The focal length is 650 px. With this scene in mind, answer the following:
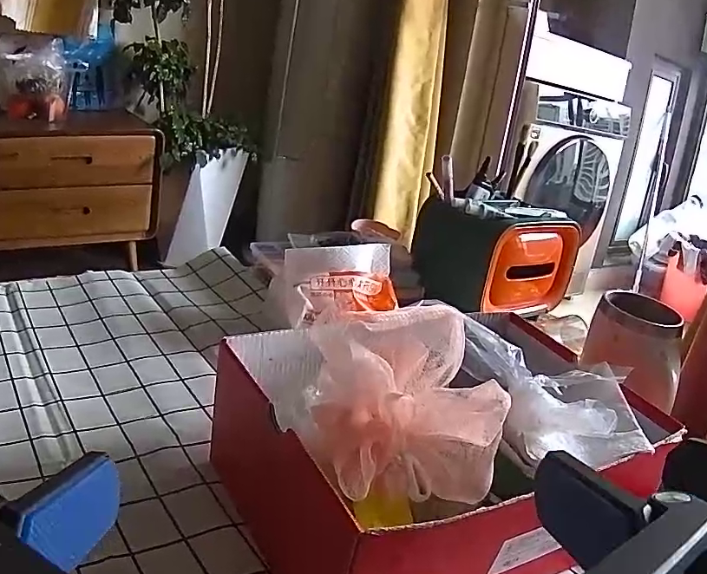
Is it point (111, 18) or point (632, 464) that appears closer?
point (632, 464)

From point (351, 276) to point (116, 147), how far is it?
1.25 metres

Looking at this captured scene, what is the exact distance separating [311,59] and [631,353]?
5.062ft

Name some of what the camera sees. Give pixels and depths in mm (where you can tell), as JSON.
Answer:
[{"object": "pink mesh puff", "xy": [405, 410]}, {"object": "red box", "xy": [301, 505], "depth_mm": 331}]

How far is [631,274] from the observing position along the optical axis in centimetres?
269.2

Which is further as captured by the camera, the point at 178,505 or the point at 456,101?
the point at 456,101

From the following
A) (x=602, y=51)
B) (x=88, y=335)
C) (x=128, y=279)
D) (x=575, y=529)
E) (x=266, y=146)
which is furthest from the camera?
(x=602, y=51)

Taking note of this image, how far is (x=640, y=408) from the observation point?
17.34 inches

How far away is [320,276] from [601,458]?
1.120 ft

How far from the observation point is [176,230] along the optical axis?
188.1 cm

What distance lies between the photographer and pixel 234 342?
43.7 cm

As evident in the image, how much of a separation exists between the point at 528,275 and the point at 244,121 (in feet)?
4.75

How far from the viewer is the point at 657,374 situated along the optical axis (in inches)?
20.15

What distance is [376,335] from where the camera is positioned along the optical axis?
0.36 metres

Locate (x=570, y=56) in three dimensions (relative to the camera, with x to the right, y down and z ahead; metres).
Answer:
(0.733, -0.775, 2.009)

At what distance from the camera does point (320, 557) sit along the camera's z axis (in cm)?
31.1

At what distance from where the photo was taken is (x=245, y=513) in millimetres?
404

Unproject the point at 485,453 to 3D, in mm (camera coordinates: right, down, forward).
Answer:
(76, 95, 360)
